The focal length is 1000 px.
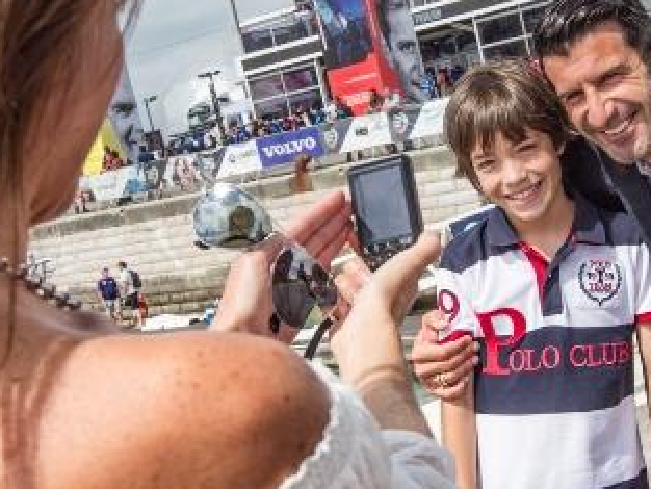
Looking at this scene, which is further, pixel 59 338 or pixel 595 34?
pixel 595 34

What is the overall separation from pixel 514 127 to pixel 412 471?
1657 millimetres

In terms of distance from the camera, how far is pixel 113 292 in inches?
923

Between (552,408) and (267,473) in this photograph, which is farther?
(552,408)

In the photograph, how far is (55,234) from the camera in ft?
101

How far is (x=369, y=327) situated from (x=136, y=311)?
74.1ft

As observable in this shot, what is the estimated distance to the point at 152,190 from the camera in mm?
30101

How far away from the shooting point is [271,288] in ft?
5.28

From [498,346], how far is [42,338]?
1.91m

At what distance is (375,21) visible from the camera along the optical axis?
3028 centimetres

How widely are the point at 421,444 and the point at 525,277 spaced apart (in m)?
1.57

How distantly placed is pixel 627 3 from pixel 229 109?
45.5 meters

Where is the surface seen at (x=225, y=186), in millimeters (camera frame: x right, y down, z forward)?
(-191, -112, 1939)

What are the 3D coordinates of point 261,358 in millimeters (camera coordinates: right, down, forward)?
(-55, 98, 859)

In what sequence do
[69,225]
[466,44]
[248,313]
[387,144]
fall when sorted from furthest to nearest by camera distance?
[466,44]
[69,225]
[387,144]
[248,313]

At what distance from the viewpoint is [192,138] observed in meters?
45.0

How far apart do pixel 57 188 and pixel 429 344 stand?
1795 millimetres

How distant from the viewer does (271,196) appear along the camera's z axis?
24870mm

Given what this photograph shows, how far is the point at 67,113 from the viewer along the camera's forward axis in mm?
954

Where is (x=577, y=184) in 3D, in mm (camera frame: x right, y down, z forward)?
(712, -170, 2817)

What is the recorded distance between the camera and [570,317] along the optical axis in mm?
2614

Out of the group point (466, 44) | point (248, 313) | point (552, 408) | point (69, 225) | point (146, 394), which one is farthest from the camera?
point (466, 44)

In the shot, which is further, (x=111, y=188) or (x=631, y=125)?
(x=111, y=188)
